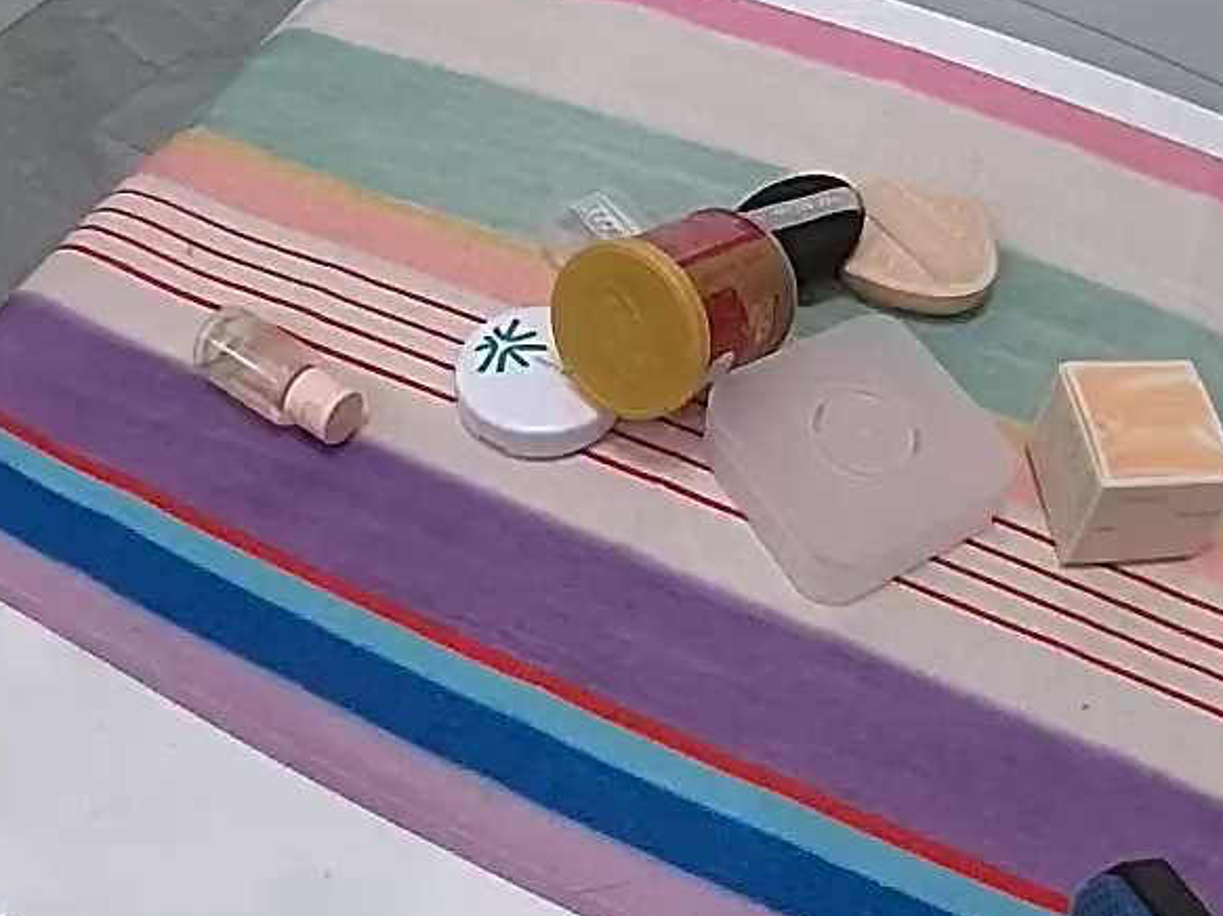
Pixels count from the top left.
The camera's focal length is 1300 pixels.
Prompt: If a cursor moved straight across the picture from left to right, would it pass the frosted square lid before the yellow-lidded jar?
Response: No

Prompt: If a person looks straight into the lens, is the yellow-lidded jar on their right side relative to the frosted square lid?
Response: Yes

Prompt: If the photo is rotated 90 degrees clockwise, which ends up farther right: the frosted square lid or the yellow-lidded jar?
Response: The yellow-lidded jar

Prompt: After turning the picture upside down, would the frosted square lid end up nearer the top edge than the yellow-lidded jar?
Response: Yes

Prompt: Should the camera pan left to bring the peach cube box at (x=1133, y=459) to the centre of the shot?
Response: No

